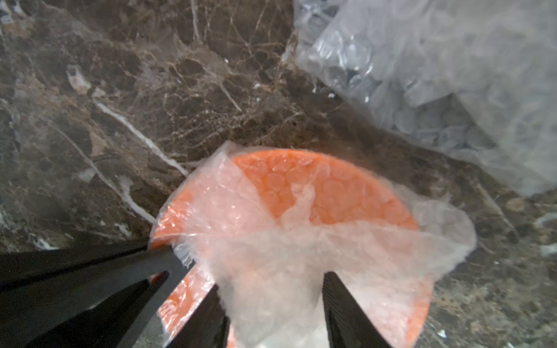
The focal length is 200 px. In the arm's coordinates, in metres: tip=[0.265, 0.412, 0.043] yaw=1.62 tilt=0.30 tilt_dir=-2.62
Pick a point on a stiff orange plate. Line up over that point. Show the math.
Stiff orange plate: pixel (352, 197)
Going straight down, the gripper lands at: (285, 248)
Offset right in the image ≈ 0.032 m
Offset up in the image ≈ 0.041 m
Image right, in the arm's axes = (cos(yaw), sin(yaw)) = (cos(1.62), sin(1.62)) = (-0.049, 0.999)
Image up, in the arm's axes = (-sin(yaw), cos(yaw)) = (-0.999, -0.049)
Move = offset right * image right + offset up * image up = 0.032 * (-0.049, 0.999) + 0.041 * (-0.999, -0.049) = (-0.043, 0.030) m
Goal = tip + move = (0.265, 0.412) + (-0.043, 0.030) = (0.222, 0.442) m
Length of the move = sqrt((-0.043)^2 + 0.030^2) = 0.052 m
Lined up before moving (within 0.02 m)? 0.052 >= 0.02, so no
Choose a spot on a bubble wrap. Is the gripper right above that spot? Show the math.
Bubble wrap: pixel (445, 68)
Going straight down, the gripper lands at: (285, 248)
Offset right in the image ≈ 0.060 m
Offset up in the image ≈ 0.090 m
Image right, in the arm's axes = (cos(yaw), sin(yaw)) = (cos(1.62), sin(1.62)) = (-0.049, 0.999)
Image up, in the arm's axes = (-sin(yaw), cos(yaw)) = (-0.999, -0.049)
Move = offset right * image right + offset up * image up = 0.060 * (-0.049, 0.999) + 0.090 * (-0.999, -0.049) = (-0.093, 0.056) m
Goal = tip + move = (0.265, 0.412) + (-0.093, 0.056) = (0.172, 0.468) m
Length of the move = sqrt((-0.093)^2 + 0.056^2) = 0.109 m
Lined up (within 0.02 m)? 0.109 >= 0.02, so no
